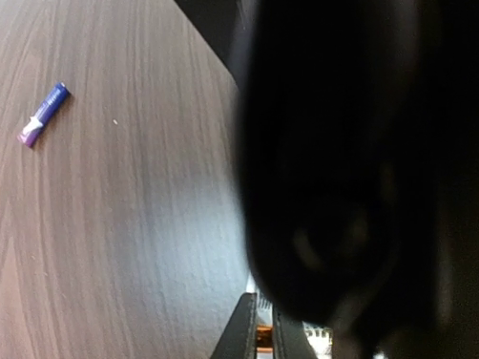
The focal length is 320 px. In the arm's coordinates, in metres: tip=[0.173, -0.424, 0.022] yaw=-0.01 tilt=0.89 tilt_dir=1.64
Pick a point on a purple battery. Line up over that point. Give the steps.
Purple battery: at (56, 96)
Where the gripper would land: (272, 302)
Error right in the image ≈ -0.128 m
Error up in the image ≈ 0.101 m
Image right, in the arm's axes = (cos(yaw), sin(yaw)) = (cos(-0.01), sin(-0.01)) = (1.000, -0.010)
Image up, in the arm's axes = (-sin(yaw), cos(yaw)) = (0.010, 1.000)
Move = error right × image right + error up × image up = -0.128 × (1.000, -0.010) + 0.101 × (0.010, 1.000) = (-0.127, 0.102) m
Goal = tip + move = (0.173, -0.424) + (-0.127, 0.102) = (0.046, -0.322) m
Length of the move = √((-0.127)² + 0.102²) = 0.163 m
Lined up before moving (within 0.02 m)? 0.163 ≥ 0.02, so no
